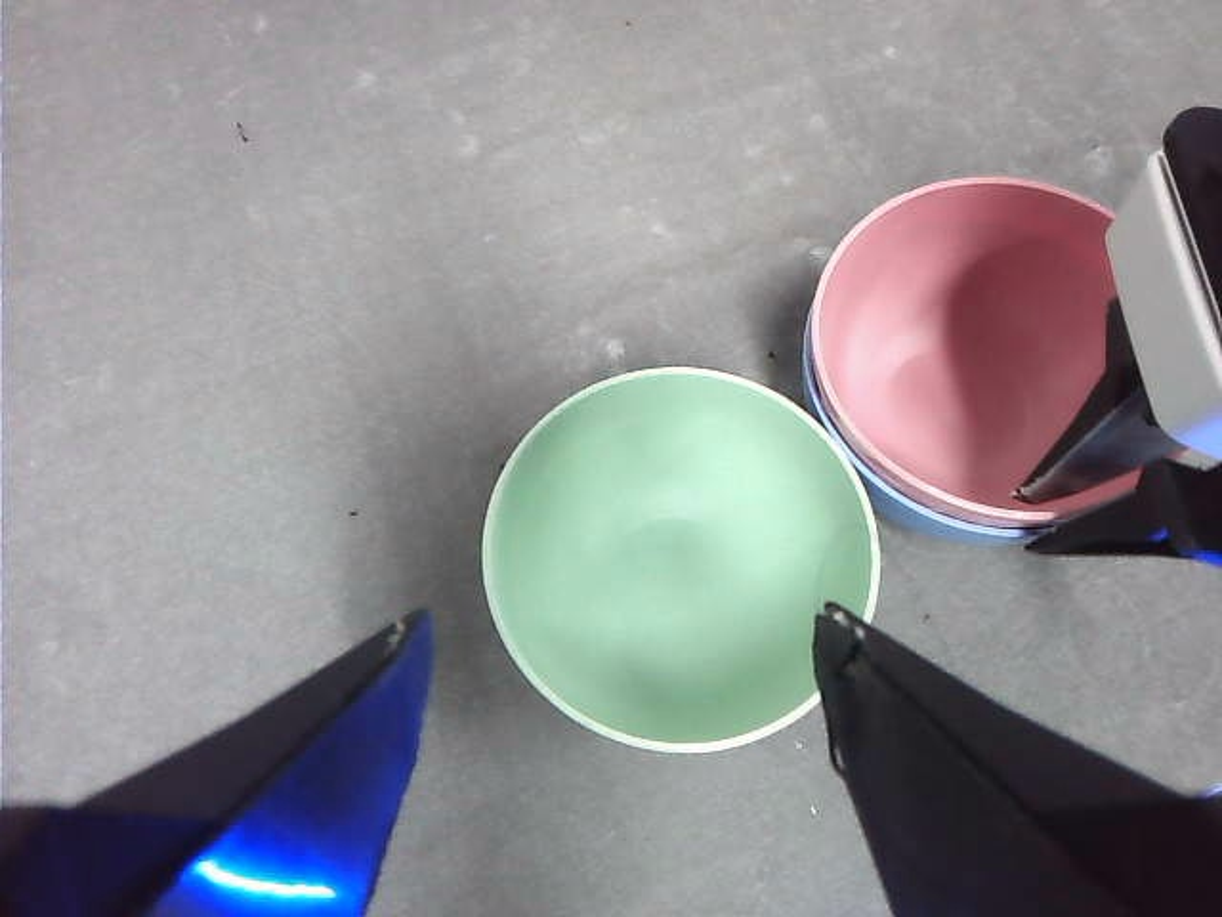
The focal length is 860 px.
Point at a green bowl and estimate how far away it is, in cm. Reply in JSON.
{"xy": [682, 554], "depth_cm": 39.8}
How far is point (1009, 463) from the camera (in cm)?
39.4
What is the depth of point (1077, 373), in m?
0.378
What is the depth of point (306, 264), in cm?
47.2
